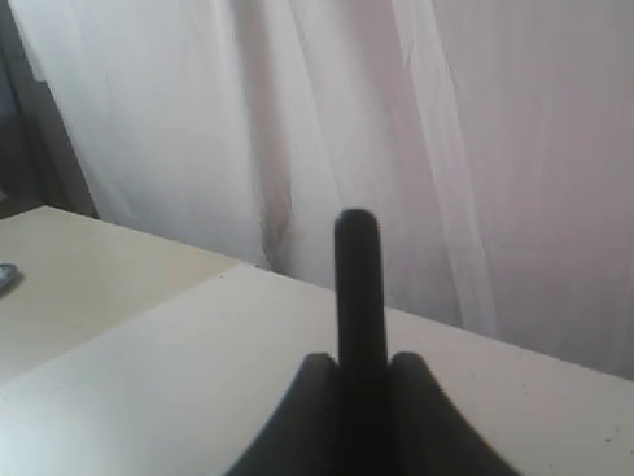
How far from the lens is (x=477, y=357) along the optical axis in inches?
25.71

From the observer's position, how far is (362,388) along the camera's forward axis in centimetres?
10.7

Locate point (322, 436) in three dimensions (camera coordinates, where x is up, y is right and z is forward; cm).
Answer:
(-2.8, 0.1, 9.0)

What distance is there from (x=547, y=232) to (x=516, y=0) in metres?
0.247

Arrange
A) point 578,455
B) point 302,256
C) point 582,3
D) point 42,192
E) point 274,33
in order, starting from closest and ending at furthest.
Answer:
point 578,455 < point 582,3 < point 274,33 < point 302,256 < point 42,192

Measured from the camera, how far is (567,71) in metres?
0.607

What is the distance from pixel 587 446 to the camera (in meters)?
0.498

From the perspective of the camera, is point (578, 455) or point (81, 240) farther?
point (81, 240)

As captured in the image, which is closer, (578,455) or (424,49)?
(578,455)

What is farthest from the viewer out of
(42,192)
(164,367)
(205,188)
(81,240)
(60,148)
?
(42,192)

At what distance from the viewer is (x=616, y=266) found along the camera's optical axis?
644 millimetres

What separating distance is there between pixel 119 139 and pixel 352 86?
0.947 m

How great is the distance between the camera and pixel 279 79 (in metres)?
0.994

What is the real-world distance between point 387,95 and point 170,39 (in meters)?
0.583

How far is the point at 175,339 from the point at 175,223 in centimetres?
72.3

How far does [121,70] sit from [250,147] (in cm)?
51.1

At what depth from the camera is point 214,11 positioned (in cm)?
106.8

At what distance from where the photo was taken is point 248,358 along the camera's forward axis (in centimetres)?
76.8

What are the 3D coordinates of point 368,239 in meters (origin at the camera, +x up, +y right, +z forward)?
(0.000, 0.010, 0.118)

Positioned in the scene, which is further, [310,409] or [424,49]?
[424,49]

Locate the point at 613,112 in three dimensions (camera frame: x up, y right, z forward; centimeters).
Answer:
(11.7, 27.7, 58.5)

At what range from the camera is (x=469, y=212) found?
0.778 meters
